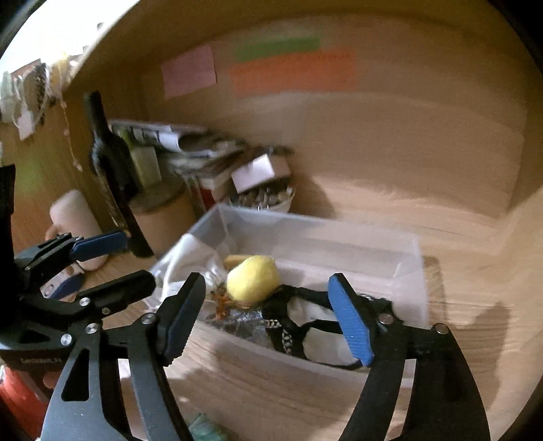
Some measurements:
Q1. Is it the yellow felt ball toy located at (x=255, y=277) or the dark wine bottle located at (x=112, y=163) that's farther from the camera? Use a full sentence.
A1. Between the yellow felt ball toy located at (x=255, y=277) and the dark wine bottle located at (x=112, y=163), the object deeper in the scene is the dark wine bottle.

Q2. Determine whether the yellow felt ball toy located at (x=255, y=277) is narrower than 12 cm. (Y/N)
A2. Y.

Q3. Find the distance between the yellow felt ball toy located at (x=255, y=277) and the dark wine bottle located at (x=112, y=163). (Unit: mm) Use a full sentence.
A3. The distance from the yellow felt ball toy located at (x=255, y=277) to the dark wine bottle located at (x=112, y=163) is 257 mm.

